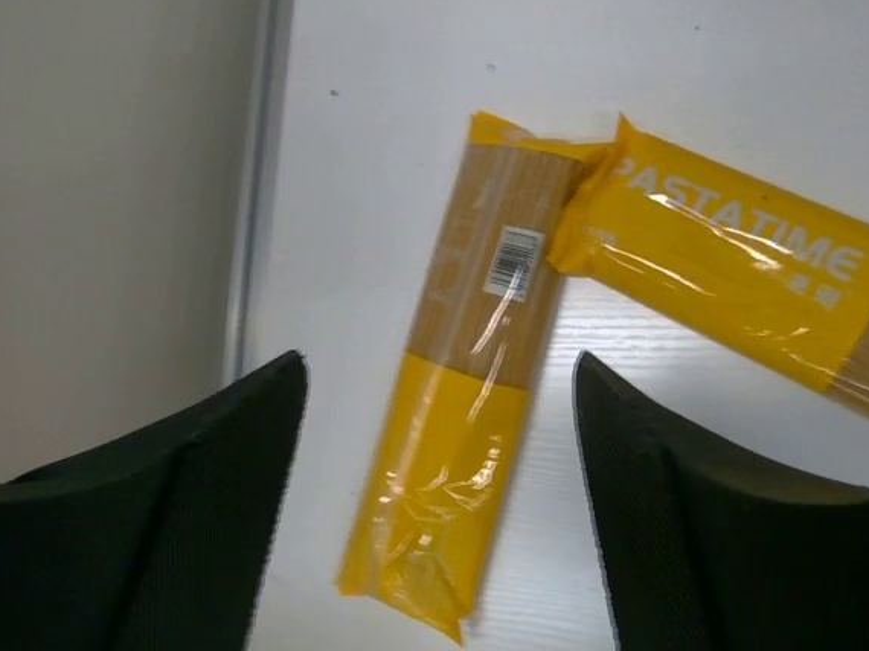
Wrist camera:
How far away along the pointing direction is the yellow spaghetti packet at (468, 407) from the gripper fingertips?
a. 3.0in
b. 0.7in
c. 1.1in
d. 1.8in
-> a
